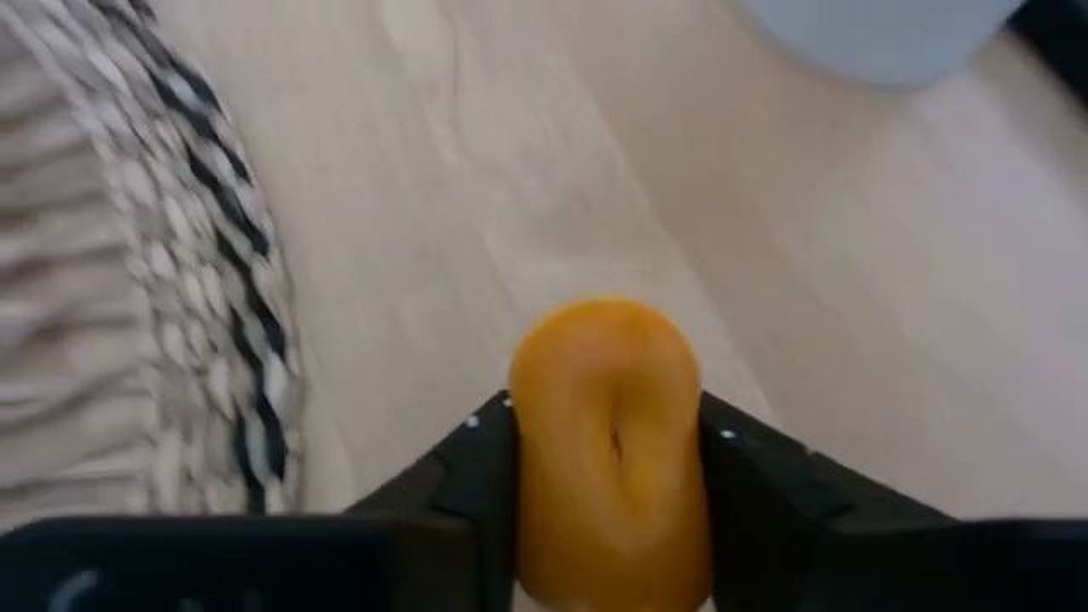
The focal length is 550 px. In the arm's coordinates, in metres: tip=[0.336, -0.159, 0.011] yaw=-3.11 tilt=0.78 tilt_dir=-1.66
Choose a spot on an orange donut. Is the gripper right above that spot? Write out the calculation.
Orange donut: at (607, 446)
Where the gripper would land: (601, 407)
Error right in the picture: about -0.003 m
Error up in the picture: about -0.011 m
Picture right, in the arm's axes = (cos(yaw), sin(yaw)) = (cos(-3.11), sin(-3.11)) = (-1.000, -0.032)
Picture up, in the arm's axes = (-sin(yaw), cos(yaw)) = (0.032, -1.000)
Move = error right * picture right + error up * picture up = -0.003 * (-1.000, -0.032) + (-0.011) * (0.032, -1.000) = (0.003, 0.011) m
New position = tip + move = (0.336, -0.159) + (0.003, 0.011) = (0.339, -0.148) m
Length of the move = sqrt(0.003^2 + 0.011^2) = 0.011 m
Lined up (within 0.02 m)? 0.011 < 0.02, so yes
